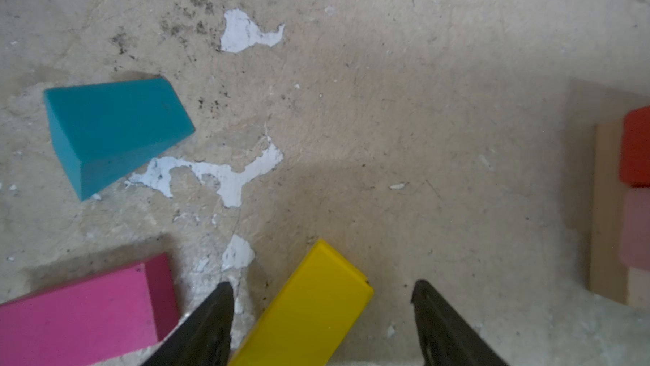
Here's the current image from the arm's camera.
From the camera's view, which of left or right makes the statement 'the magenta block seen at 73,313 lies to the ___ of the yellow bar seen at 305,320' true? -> left
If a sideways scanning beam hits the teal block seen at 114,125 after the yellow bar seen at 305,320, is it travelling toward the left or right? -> left
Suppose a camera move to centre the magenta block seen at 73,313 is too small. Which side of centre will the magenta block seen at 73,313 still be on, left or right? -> left
